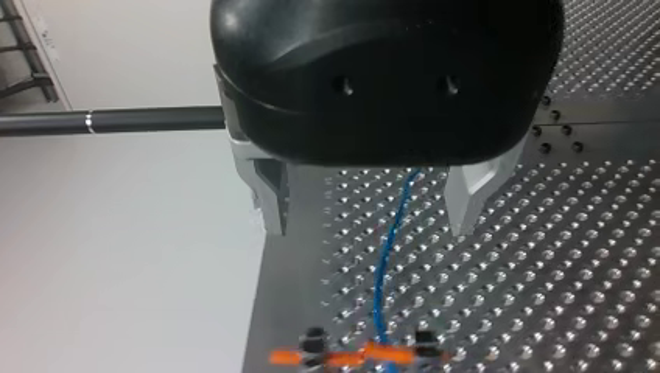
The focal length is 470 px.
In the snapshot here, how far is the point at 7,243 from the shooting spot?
0.41 metres

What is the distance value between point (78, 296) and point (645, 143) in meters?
0.51

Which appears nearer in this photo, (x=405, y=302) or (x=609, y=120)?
(x=405, y=302)

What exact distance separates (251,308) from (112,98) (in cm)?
167.9

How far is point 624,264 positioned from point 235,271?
0.29m

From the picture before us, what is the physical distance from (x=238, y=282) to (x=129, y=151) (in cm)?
26.9

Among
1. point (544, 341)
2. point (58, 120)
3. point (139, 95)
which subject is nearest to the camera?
point (544, 341)

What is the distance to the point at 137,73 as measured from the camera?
5.574ft

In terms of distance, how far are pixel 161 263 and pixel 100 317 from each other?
60 mm

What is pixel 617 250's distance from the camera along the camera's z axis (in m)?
0.35

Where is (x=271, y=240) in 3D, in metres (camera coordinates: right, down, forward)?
(-0.051, 0.031, 0.377)

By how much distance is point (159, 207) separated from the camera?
0.44 metres

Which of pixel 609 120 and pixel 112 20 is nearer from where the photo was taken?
pixel 609 120

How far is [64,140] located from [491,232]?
0.51m

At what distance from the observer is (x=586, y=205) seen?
0.39 metres

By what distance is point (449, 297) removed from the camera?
32.5 centimetres

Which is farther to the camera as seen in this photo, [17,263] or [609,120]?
[609,120]

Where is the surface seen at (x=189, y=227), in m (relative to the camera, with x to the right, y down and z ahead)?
(-0.128, 0.023, 0.415)

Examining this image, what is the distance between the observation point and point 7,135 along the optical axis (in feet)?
1.95

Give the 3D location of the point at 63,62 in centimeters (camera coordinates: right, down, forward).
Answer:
(-96.1, -48.9, 167.5)

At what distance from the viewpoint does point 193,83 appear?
1.71 meters

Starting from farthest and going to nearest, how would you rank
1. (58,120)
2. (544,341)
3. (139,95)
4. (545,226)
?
(139,95)
(58,120)
(545,226)
(544,341)

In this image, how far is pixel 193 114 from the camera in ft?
1.96
